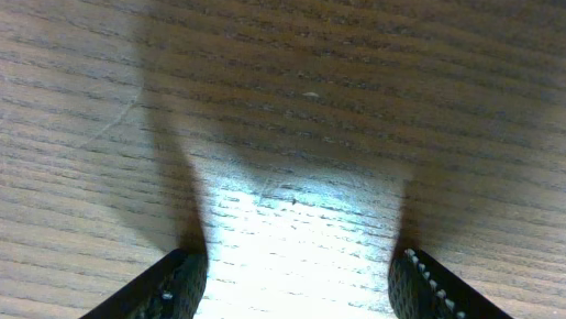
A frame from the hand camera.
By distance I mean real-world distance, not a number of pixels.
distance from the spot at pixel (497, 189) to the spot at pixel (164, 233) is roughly 8.3 centimetres
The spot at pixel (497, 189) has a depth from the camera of 8.3 centimetres.
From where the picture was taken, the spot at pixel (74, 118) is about 8.0 centimetres away.
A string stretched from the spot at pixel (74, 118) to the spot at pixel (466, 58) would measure 8.4 centimetres.
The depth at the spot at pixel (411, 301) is 8.9 centimetres.
